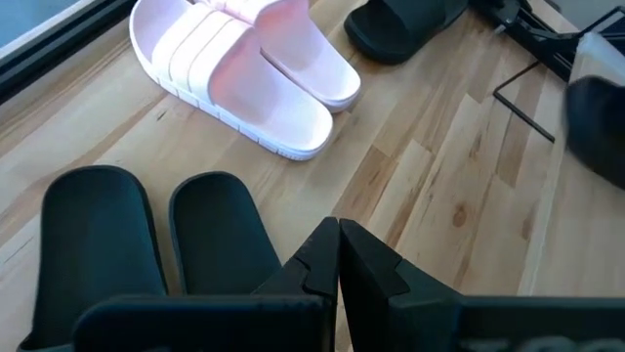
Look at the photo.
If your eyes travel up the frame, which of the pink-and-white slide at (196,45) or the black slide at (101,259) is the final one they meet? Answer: the pink-and-white slide
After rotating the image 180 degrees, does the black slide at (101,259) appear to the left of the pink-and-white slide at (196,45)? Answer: no
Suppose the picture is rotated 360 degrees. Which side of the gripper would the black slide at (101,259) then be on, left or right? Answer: left
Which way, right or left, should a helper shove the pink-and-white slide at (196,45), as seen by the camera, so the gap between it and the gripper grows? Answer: left
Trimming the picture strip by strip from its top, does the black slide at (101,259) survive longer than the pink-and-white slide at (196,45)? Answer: yes
